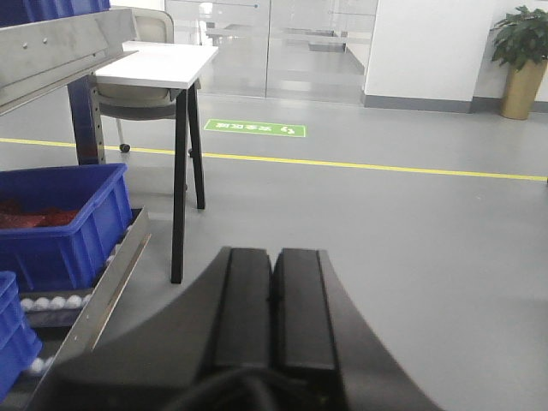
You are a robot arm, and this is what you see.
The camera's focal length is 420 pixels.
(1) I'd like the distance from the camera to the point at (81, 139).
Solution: About 4.0 ft
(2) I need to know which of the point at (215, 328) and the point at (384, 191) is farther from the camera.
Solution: The point at (384, 191)
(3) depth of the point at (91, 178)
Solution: About 3.8 ft
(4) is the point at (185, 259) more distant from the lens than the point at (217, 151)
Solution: No
